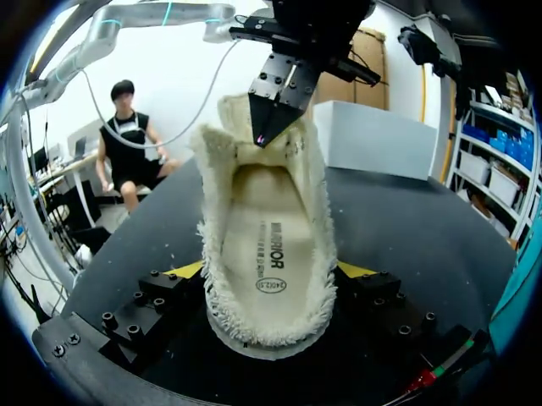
(1) I'm wondering how far point <286, 237> is from point <356, 165>.
A. 97 millimeters
B. 531 millimeters
C. 171 millimeters
D. 301 millimeters
Solution: D.
(2) How far does point <162, 281> lie from the point of view of this shot?
A. 67 millimeters
B. 21 millimeters
C. 37 millimeters
D. 11 millimeters
Solution: A.
(3) How much distance separates the camera from the white printed insole at <271, 249>?
A. 57 millimeters
B. 26 millimeters
C. 123 millimeters
Solution: C.
(4) Which one is closer up, point <213, 256> or point <356, 165>?
A. point <213, 256>
B. point <356, 165>
Solution: A.
(5) Which is further into the scene, point <286, 237> or point <348, 92>?
A. point <286, 237>
B. point <348, 92>
Solution: B.
